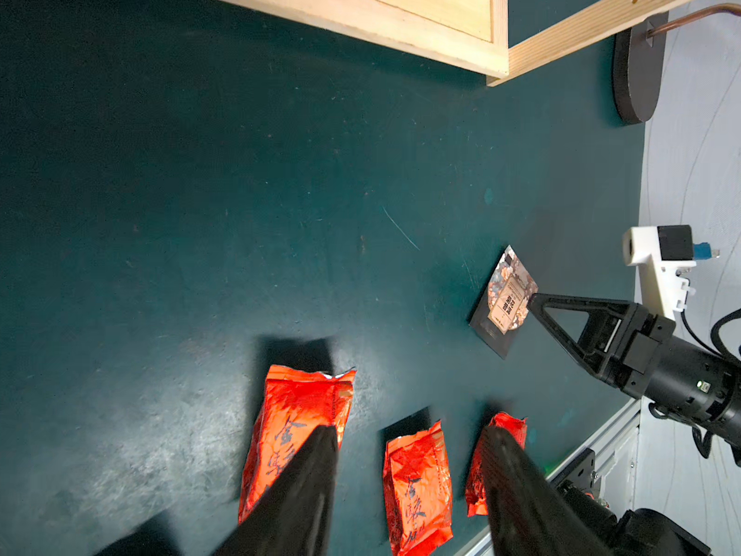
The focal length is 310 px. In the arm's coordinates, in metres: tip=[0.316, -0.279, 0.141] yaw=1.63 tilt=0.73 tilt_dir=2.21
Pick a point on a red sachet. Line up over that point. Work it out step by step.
Red sachet: pixel (414, 470)
Where the gripper would land: (289, 337)
Gap right in the picture ≈ 0.087 m
Gap up in the picture ≈ -0.112 m
Picture right, in the arm's axes = (cos(yaw), sin(yaw)) = (cos(1.63), sin(1.63)) = (-0.059, 0.998)
Picture up, in the arm's axes = (-sin(yaw), cos(yaw)) = (-0.998, -0.059)
Move = gap right · picture right + gap up · picture up = 0.087 · (-0.059, 0.998) + (-0.112) · (-0.998, -0.059) = (0.107, 0.093) m
Goal = tip + move = (0.316, -0.279) + (0.107, 0.093) = (0.423, -0.186) m
Length of the move = √(0.107² + 0.093²) = 0.142 m
Already lined up (within 0.02 m)? 0.142 ≥ 0.02, so no
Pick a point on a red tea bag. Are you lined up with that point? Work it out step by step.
Red tea bag: pixel (476, 504)
Where the gripper would land: (289, 337)
Gap right in the picture ≈ 0.161 m
Gap up in the picture ≈ -0.179 m
Picture right, in the arm's axes = (cos(yaw), sin(yaw)) = (cos(1.63), sin(1.63)) = (-0.059, 0.998)
Picture up, in the arm's axes = (-sin(yaw), cos(yaw)) = (-0.998, -0.059)
Move = gap right · picture right + gap up · picture up = 0.161 · (-0.059, 0.998) + (-0.179) · (-0.998, -0.059) = (0.169, 0.171) m
Goal = tip + move = (0.316, -0.279) + (0.169, 0.171) = (0.485, -0.108) m
Length of the move = √(0.169² + 0.171²) = 0.240 m
Lined up (within 0.02 m)? 0.240 ≥ 0.02, so no
